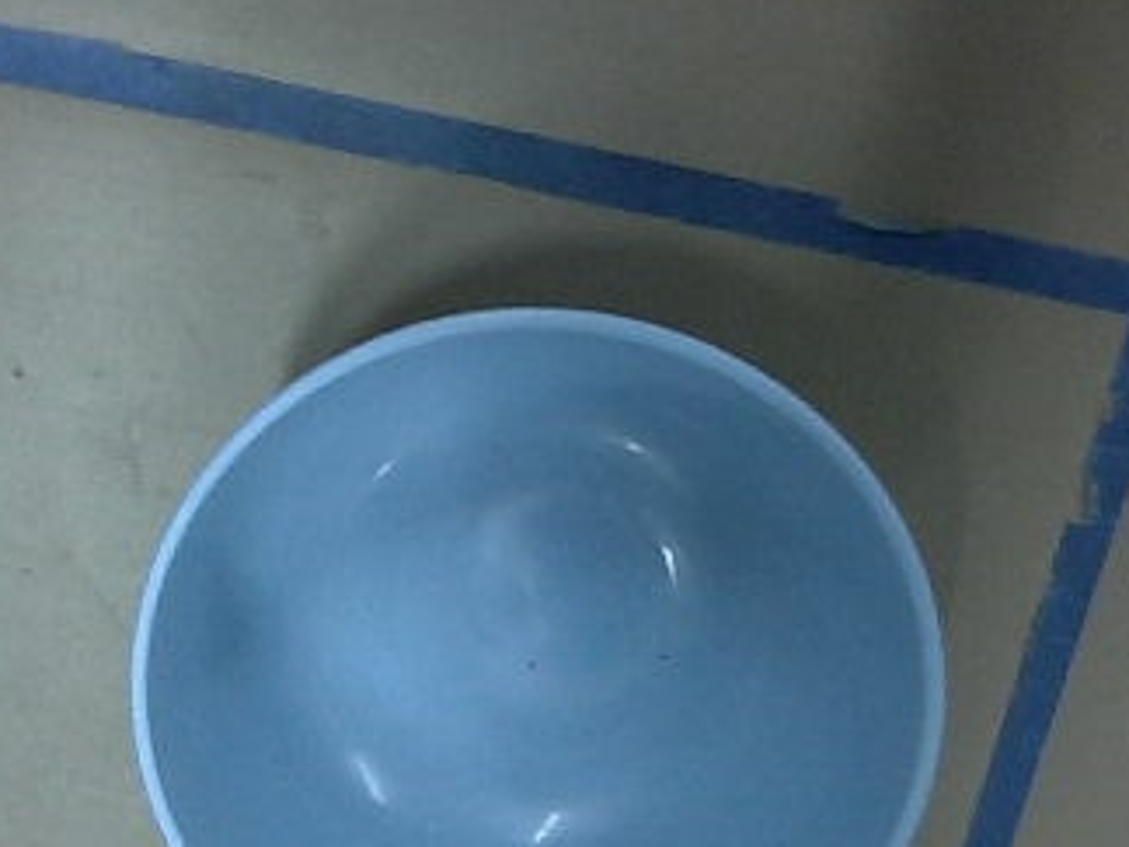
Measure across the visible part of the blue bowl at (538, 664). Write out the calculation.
True span ~ 13.5 cm
Edges: (134, 686), (942, 686)
Apparent span = 942 - 134 = 808 px
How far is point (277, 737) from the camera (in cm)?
30.3
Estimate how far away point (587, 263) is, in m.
0.303
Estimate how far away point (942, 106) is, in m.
0.293
